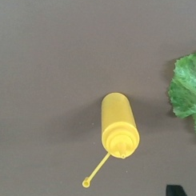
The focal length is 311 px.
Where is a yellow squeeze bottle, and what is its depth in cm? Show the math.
Position in the image: (119, 125)
Edges: (101, 139), (137, 148)
Size in pixels = √((137 - 101)² + (148 - 139)²) = 37 px
True size ≈ 4.7 cm
Depth = focal length × true size / size in pixels = 311 × 4.7 / 37 = 39.5 cm
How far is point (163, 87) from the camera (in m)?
0.518
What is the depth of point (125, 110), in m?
0.444
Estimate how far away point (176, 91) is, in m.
0.513
